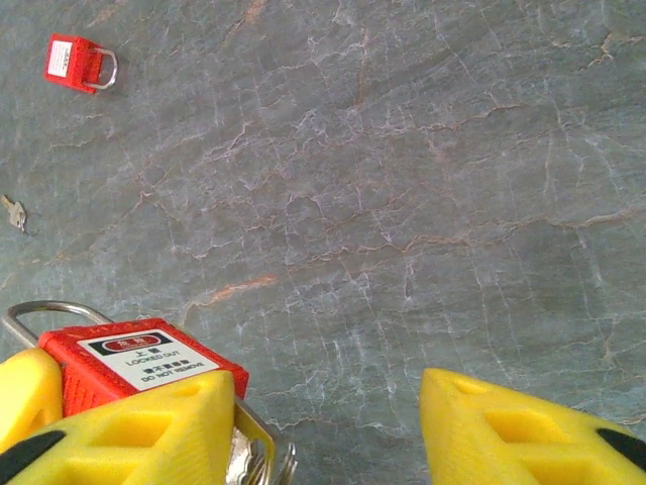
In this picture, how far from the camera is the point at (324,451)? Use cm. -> 21.5 centimeters
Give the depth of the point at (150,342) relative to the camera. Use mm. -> 111 millimeters
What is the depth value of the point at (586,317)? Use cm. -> 15.7 centimeters
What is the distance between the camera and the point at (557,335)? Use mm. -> 162 millimeters
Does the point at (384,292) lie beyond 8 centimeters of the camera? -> yes
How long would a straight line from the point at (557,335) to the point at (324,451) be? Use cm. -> 13.4 centimeters
